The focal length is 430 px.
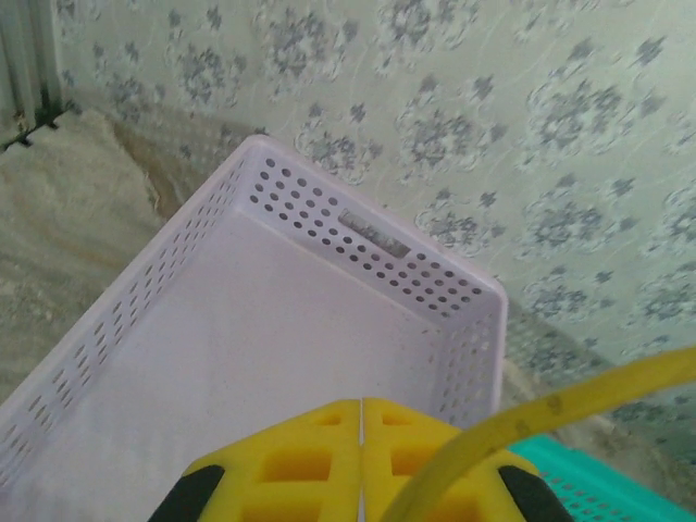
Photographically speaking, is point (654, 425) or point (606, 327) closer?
point (606, 327)

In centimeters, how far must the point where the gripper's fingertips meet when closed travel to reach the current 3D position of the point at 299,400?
24.2

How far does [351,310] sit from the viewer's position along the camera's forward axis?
0.38 m

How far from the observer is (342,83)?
293 mm

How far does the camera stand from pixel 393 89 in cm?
28.5

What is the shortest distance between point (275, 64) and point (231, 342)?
0.20m

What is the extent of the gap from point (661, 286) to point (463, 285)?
15.0cm

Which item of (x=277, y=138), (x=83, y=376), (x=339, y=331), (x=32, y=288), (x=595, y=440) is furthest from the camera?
(x=595, y=440)

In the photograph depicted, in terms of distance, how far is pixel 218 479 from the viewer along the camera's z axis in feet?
0.20

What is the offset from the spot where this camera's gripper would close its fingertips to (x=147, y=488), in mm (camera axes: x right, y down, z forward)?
(-124, 101, 159)

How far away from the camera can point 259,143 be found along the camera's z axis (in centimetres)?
33.6

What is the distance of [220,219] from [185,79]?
0.364ft

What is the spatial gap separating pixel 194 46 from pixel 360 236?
193mm

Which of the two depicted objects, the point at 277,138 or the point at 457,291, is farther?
the point at 457,291

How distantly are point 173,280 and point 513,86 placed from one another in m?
0.27

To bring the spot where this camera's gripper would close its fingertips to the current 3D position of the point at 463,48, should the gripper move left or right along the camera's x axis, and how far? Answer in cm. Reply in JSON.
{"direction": "right", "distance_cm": 6.5}

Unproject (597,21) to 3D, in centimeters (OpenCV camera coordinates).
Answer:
(13.0, -12.8, 22.5)

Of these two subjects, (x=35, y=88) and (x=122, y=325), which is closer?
(x=122, y=325)

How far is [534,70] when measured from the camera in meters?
0.25

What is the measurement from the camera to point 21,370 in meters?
0.26

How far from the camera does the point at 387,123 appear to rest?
0.998 ft

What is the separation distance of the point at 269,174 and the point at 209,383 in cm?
16.7

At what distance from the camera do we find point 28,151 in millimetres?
335

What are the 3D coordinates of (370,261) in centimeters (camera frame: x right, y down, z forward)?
(1.5, 0.0, 38.7)

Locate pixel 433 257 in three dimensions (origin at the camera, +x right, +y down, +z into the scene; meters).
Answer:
(0.069, -0.004, 0.369)

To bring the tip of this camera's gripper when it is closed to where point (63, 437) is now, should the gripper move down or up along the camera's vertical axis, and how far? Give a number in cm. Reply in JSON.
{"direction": "down", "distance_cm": 6.8}

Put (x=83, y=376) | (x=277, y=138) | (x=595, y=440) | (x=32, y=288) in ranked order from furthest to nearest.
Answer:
(x=595, y=440), (x=277, y=138), (x=32, y=288), (x=83, y=376)
